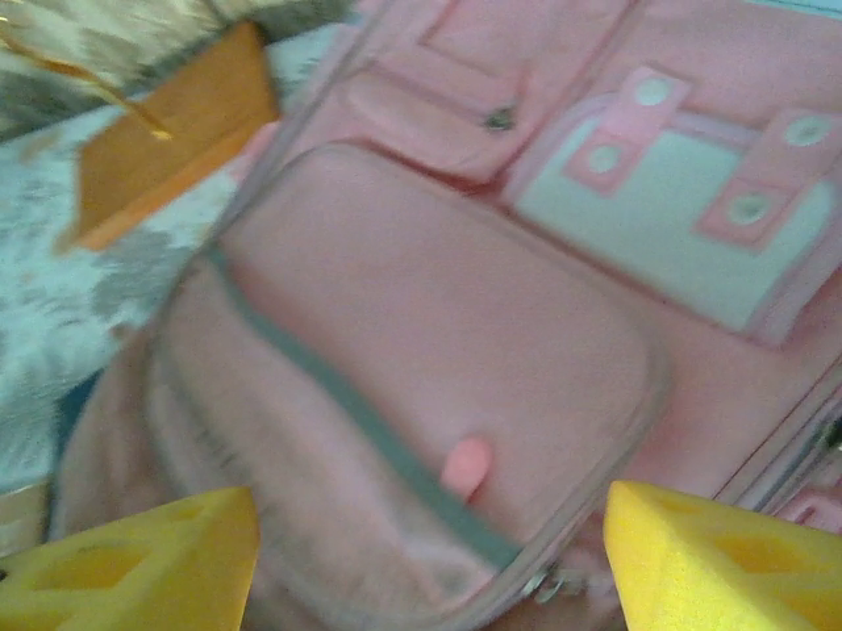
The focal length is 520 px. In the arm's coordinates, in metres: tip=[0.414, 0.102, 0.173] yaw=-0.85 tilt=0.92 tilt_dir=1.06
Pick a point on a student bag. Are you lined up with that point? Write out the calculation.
Student bag: pixel (434, 303)
Where the gripper would land, going straight down: (530, 520)
Error right in the picture ~ -0.035 m
Error up in the picture ~ 0.085 m
Picture right, in the arm's axes = (cos(yaw), sin(yaw)) = (cos(-0.85), sin(-0.85)) = (0.660, -0.751)
Picture up, in the arm's axes = (-sin(yaw), cos(yaw)) = (0.751, 0.660)
Move = error right * picture right + error up * picture up = -0.035 * (0.660, -0.751) + 0.085 * (0.751, 0.660) = (0.041, 0.082) m
New position = tip + move = (0.414, 0.102) + (0.041, 0.082) = (0.455, 0.184) m
Length of the move = sqrt(0.041**2 + 0.082**2) = 0.092 m
Lined up (within 0.02 m)? 0.092 >= 0.02, so no
